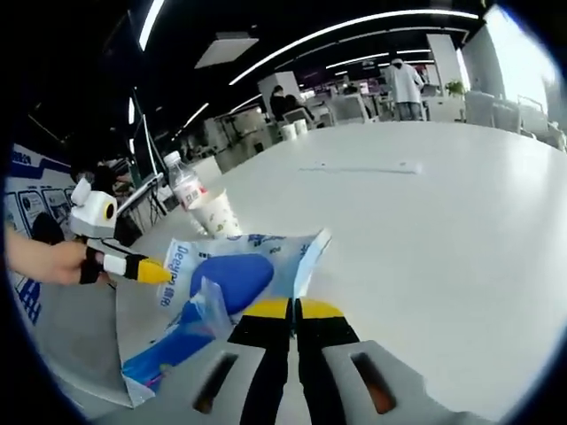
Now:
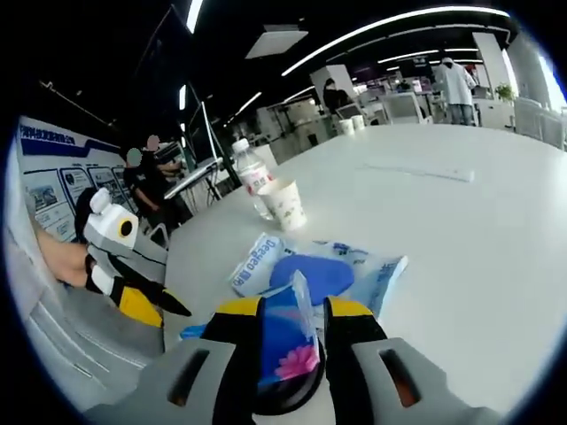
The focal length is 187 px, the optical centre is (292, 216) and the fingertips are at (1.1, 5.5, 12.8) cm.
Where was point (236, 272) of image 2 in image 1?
[161, 292]
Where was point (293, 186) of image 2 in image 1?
[223, 196]
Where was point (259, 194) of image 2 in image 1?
[190, 208]
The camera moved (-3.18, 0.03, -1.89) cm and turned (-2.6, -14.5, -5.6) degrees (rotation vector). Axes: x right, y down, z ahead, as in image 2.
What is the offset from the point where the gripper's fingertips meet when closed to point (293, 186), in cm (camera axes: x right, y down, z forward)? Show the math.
Match in image 1: (223, 196)
Lens distortion: too large to triangulate
Depth: about 30.1 cm
Right of the camera = (x - centre x) * depth / focal length = (293 - 292) * 30.1 / 187 = 0.2 cm
Down from the camera = (y - centre y) * depth / focal length = (186 - 216) * 30.1 / 187 = -4.8 cm
From the fingertips = (right, down, depth) - fingertips = (0.2, -4.8, 30.1) - (1.1, 5.5, 12.8) = (-0.9, -10.3, 17.3) cm
Between the fingers? no
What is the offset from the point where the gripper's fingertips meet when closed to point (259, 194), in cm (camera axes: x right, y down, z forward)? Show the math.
Match in image 1: (190, 208)
Lens distortion: too large to triangulate
Depth: about 31.1 cm
Right of the camera = (x - centre x) * depth / focal length = (259 - 292) * 31.1 / 187 = -5.5 cm
Down from the camera = (y - centre y) * depth / focal length = (194 - 216) * 31.1 / 187 = -3.7 cm
From the fingertips = (right, down, depth) - fingertips = (-5.5, -3.7, 31.1) - (1.1, 5.5, 12.8) = (-6.6, -9.2, 18.3) cm
Between the fingers? no
